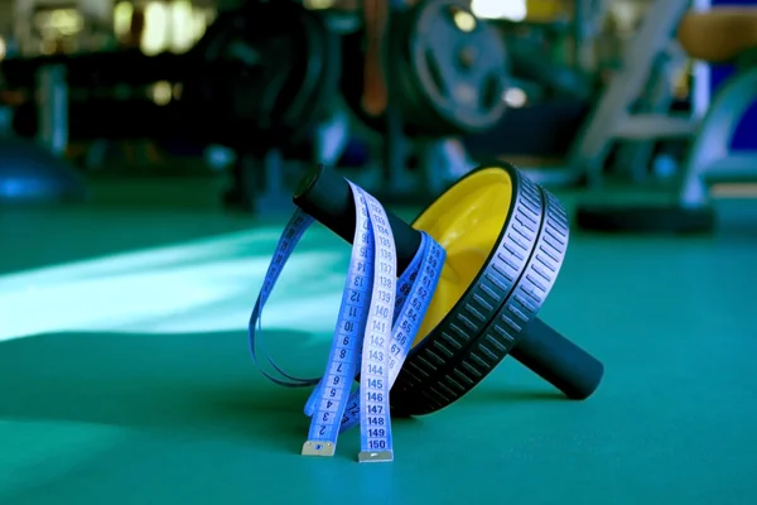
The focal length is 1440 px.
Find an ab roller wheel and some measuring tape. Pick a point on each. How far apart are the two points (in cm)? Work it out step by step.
Ab roller wheel: at (476, 284), depth ≈ 103.7 cm
Measuring tape: at (358, 330), depth ≈ 103.3 cm
Gap in the image plane ≈ 9.0 cm
Depth gap = 103.7 - 103.3 = 0.4 cm
Distance = √(gap in the image plane² + depth gap²) = √(9.0² + 0.4²) = 9.0 cm
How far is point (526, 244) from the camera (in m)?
1.065
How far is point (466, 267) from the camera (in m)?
1.122
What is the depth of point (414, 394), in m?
1.080
